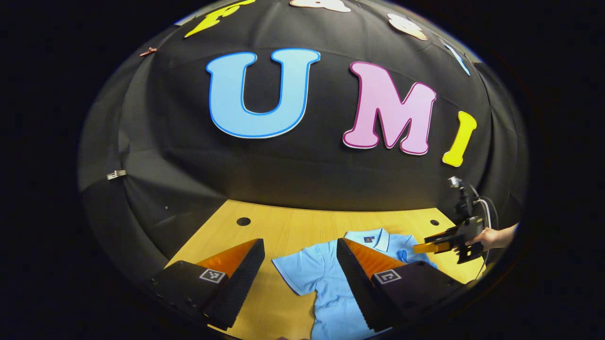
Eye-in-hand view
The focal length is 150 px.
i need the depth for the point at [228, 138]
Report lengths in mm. It's about 412 millimetres away.
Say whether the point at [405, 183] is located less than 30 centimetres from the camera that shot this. no
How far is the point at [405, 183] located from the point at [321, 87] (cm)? Around 50.9 centimetres, point to point.
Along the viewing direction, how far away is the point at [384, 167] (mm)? The camera is 476 millimetres from the point at [384, 167].
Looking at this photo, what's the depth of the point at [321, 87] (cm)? Close to 34.5 centimetres.
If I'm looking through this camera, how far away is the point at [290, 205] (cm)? Its depth is about 58.0 centimetres.
